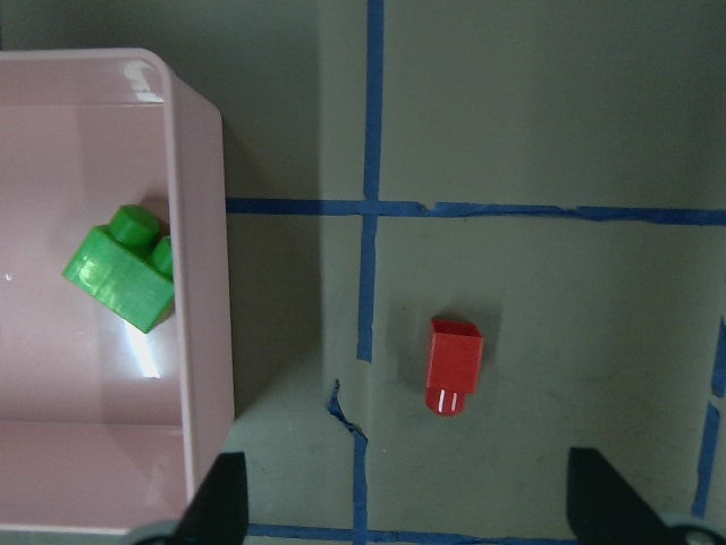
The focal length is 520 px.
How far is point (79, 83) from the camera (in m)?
0.27
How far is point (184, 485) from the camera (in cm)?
30.7
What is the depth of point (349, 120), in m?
0.33
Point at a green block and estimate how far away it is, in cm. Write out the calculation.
Location: (119, 267)
Endpoints: (104, 305), (158, 229)
Span in the image = √((158 − 104)² + (305 − 229)²) = 93 px
True span ≈ 5.6 cm
Distance = focal length × true span / span in the image = 520 × 5.6 / 93 = 31.3 cm
